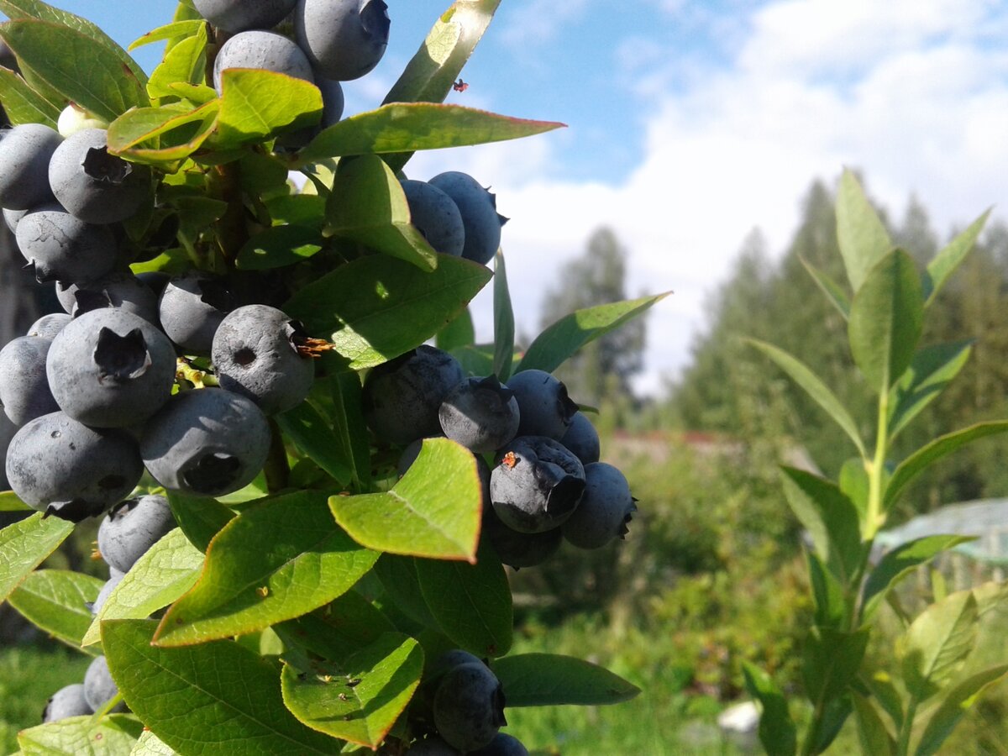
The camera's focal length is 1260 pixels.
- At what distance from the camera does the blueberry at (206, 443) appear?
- 0.167 meters
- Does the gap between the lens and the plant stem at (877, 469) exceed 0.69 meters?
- no
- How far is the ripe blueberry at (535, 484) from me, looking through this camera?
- 0.185 meters
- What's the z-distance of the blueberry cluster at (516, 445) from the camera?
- 0.192 meters
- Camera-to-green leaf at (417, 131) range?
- 0.176 meters
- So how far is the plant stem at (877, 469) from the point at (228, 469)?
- 0.191 meters
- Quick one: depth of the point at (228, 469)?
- 0.170 meters
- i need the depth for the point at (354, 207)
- 0.183 meters
